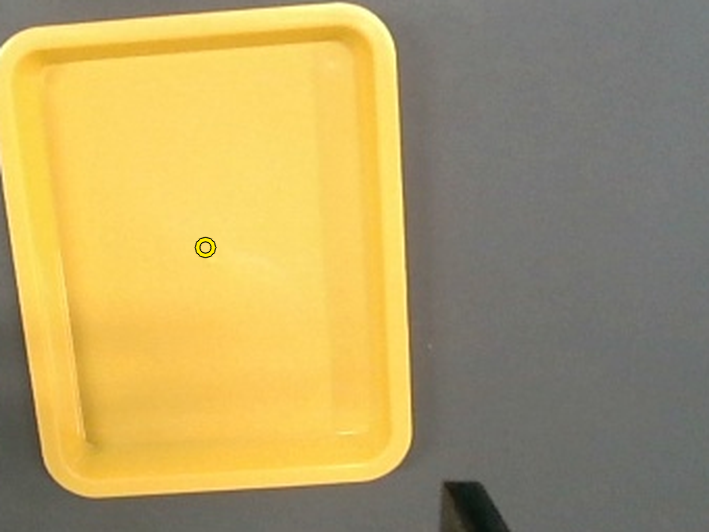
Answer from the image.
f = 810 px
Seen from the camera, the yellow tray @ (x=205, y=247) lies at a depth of 573 millimeters.
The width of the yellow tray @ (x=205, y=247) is 266 millimeters.
